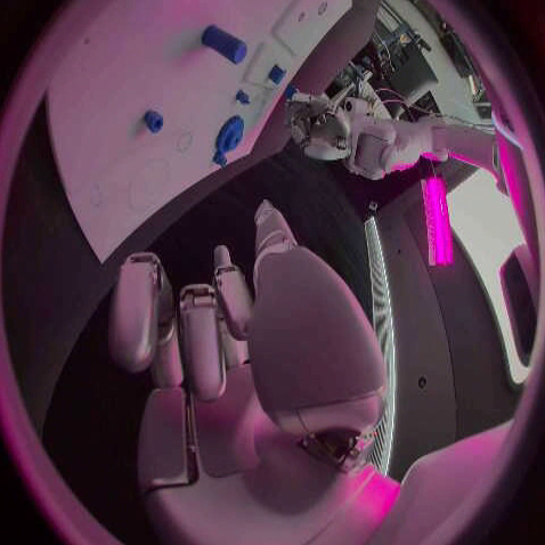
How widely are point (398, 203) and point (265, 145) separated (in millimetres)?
2870

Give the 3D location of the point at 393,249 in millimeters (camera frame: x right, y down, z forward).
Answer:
(1707, -262, 1767)

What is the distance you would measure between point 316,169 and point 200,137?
93.11 inches

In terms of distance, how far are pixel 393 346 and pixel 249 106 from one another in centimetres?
172.8

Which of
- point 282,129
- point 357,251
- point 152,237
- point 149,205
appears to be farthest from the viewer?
point 357,251

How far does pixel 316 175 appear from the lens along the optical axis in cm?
201.4

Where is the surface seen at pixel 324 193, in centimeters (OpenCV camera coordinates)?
(71.4, -87.0, 194.1)

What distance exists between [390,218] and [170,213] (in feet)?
9.733

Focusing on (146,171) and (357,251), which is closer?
(146,171)

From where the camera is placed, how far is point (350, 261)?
1732 mm

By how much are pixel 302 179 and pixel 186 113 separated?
1.796 m

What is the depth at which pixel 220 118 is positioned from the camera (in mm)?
174

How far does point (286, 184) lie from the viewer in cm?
143.1

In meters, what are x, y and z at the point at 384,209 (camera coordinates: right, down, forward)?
(2.122, -0.953, 2.370)

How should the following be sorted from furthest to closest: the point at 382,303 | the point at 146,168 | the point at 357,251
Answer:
the point at 357,251 → the point at 382,303 → the point at 146,168

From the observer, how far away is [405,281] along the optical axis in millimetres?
1396

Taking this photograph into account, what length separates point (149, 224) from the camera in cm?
20.8

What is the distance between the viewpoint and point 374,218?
8.235ft

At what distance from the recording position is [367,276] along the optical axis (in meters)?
1.943

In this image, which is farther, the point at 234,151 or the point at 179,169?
the point at 234,151

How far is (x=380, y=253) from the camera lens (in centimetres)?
195.8

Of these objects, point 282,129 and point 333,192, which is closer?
point 282,129

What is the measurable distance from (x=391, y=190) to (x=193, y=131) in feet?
10.850
